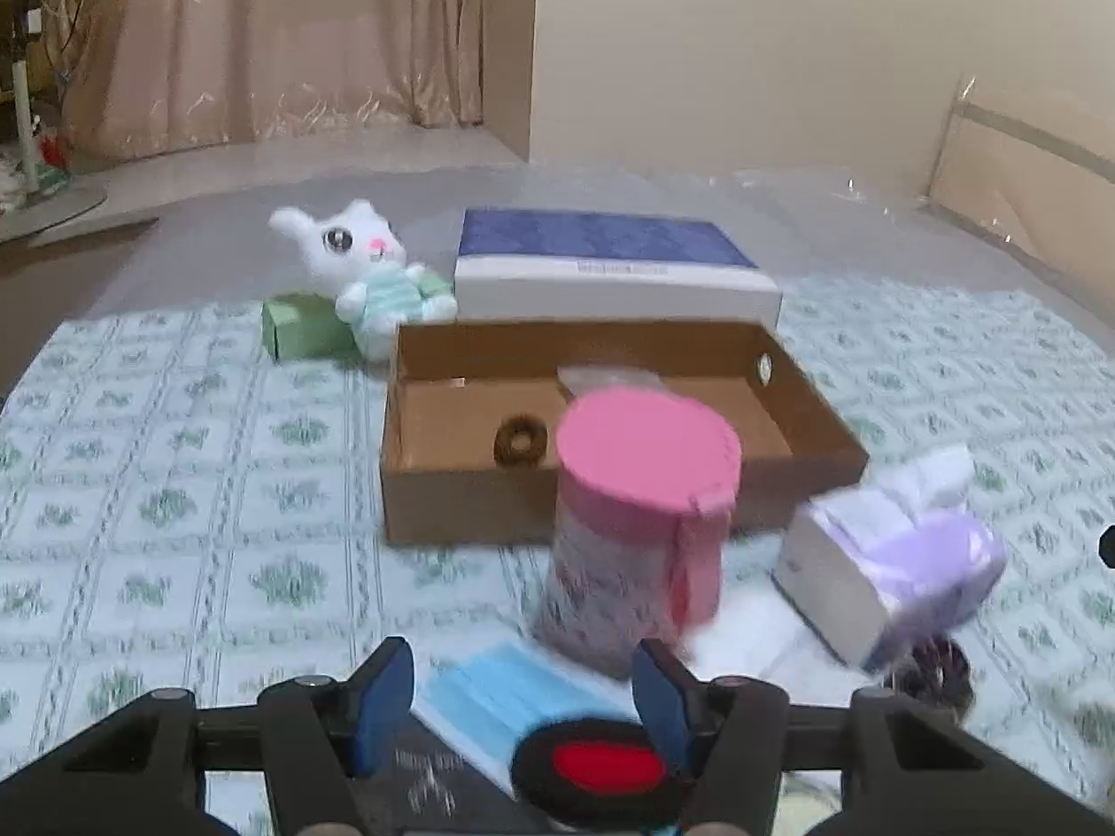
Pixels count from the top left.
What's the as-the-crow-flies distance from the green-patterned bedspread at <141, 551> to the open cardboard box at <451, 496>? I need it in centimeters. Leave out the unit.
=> 22.5
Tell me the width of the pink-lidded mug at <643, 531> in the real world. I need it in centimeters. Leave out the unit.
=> 8.2
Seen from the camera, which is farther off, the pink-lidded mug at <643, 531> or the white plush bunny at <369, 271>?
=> white plush bunny
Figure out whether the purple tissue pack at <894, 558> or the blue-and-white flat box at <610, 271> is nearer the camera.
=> purple tissue pack
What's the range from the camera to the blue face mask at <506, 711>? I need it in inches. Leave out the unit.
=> 12.4
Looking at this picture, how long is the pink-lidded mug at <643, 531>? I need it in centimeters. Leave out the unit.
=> 15.9
